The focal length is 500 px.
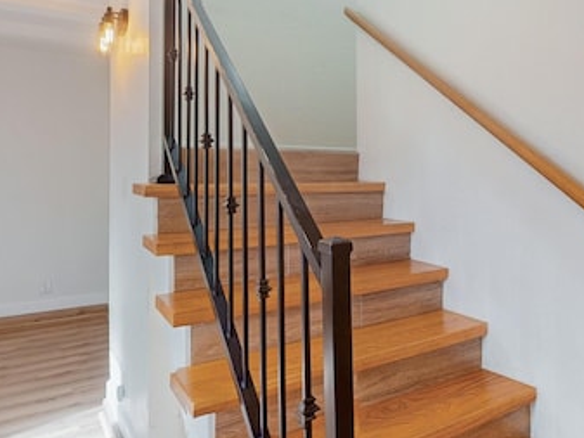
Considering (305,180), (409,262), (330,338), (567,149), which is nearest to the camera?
(330,338)

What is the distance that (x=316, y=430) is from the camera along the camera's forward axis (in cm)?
159

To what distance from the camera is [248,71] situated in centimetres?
362

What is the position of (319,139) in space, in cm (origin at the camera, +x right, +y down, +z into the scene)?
(23, -62, 381)

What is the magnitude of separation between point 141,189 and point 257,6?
2.08 meters

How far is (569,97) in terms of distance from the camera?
148 centimetres

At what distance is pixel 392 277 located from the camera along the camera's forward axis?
78.9 inches

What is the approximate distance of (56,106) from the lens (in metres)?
5.54

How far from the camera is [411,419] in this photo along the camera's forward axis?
158cm

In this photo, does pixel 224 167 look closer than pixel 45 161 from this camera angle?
Yes

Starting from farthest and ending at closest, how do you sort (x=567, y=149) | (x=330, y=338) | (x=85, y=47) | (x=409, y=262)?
(x=85, y=47), (x=409, y=262), (x=567, y=149), (x=330, y=338)

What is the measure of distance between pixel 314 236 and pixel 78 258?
5282 mm

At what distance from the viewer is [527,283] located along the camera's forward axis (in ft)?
5.54

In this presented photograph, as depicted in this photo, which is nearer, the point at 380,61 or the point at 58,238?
the point at 380,61

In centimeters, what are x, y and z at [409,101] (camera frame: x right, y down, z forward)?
(57, -56, 227)

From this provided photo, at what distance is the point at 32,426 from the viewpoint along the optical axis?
10.5ft

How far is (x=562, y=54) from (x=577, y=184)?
45cm

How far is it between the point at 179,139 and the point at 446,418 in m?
1.52

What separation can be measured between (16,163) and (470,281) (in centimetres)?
492

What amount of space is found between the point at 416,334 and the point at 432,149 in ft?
2.69

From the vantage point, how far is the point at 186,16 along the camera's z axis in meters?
2.14

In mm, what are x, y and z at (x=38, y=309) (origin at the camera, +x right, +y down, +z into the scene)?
(-2455, 862, 5625)
